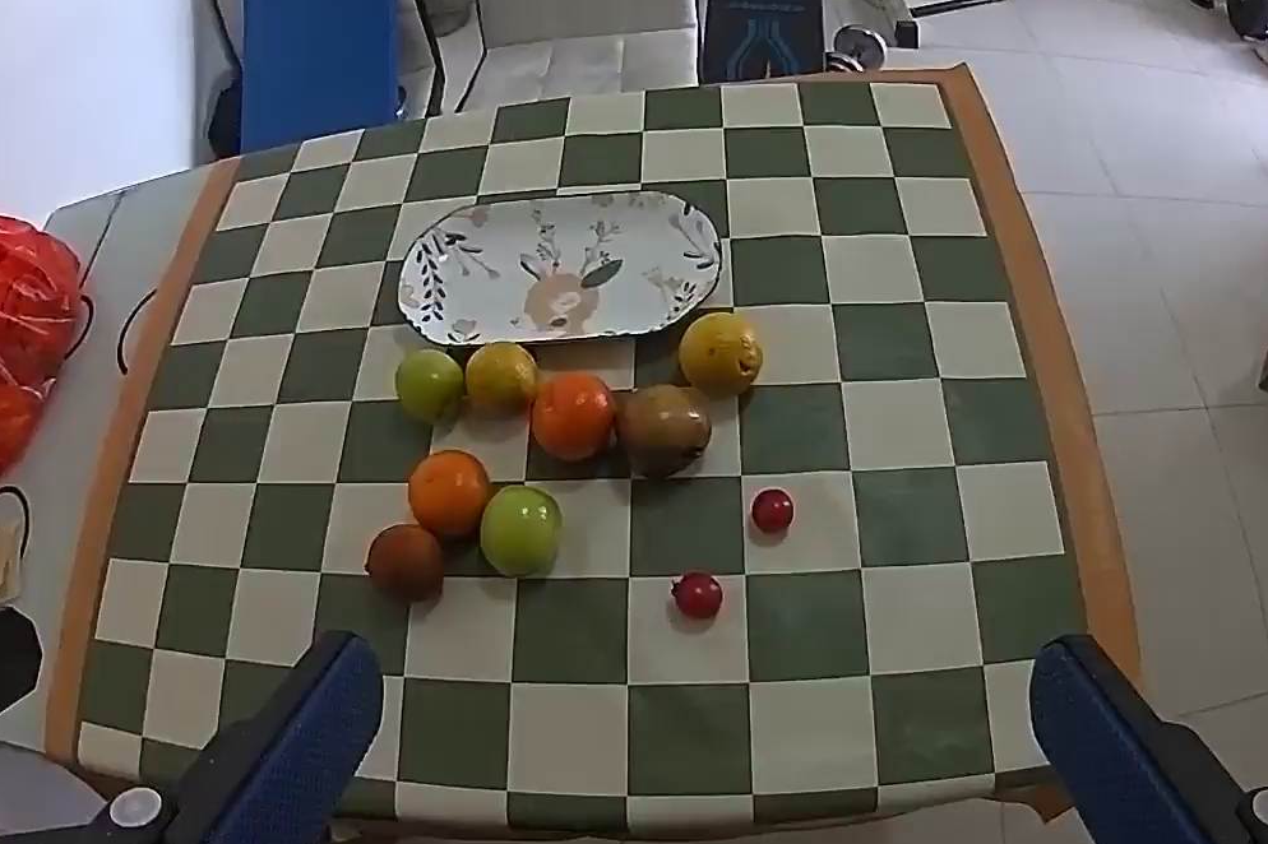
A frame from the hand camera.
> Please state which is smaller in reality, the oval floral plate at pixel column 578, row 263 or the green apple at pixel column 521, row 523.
the green apple
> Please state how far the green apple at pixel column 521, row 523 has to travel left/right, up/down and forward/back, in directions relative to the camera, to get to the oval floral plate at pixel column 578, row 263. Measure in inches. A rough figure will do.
1 inch to the right, then 8 inches up, then 6 inches forward
